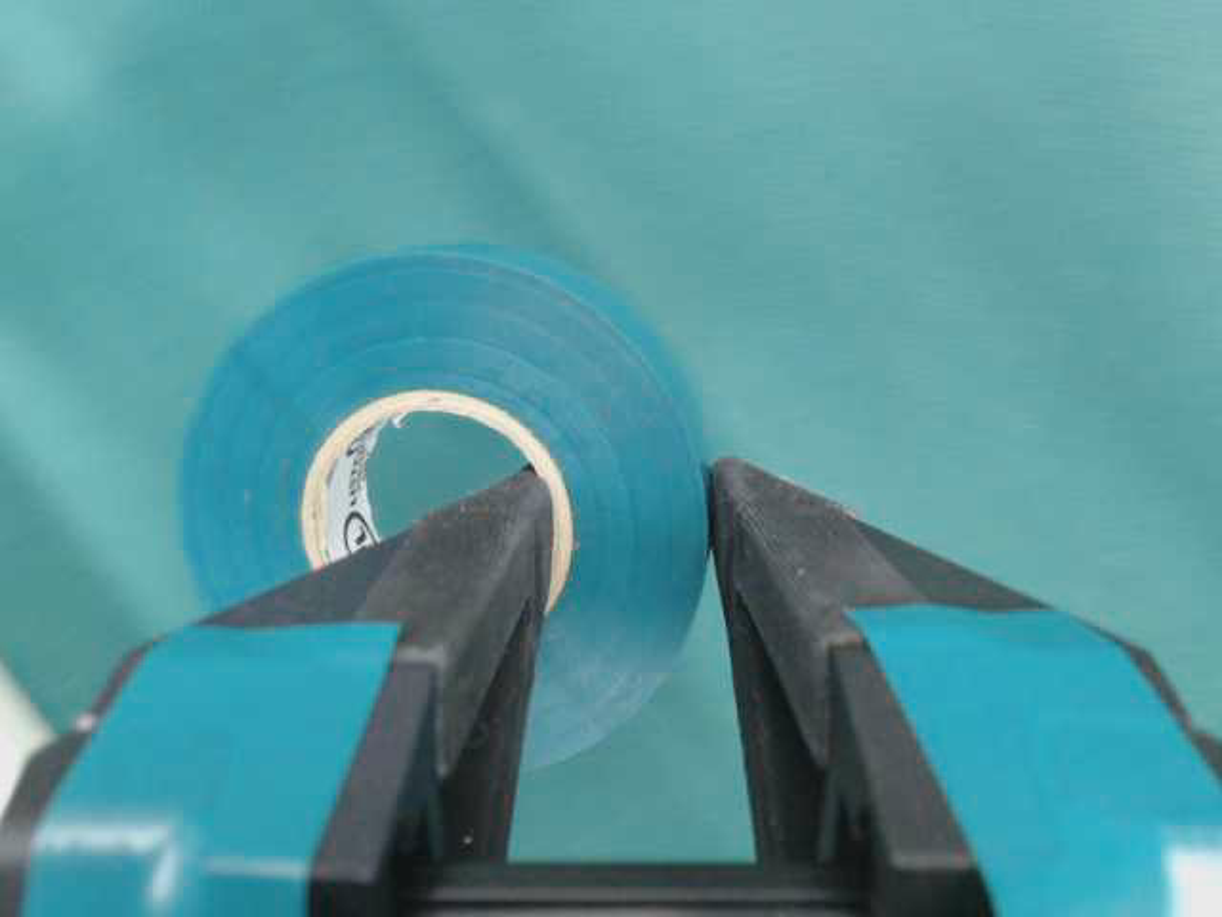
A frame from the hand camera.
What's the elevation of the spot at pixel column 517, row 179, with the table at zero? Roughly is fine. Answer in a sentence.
Its height is 0.00 m.

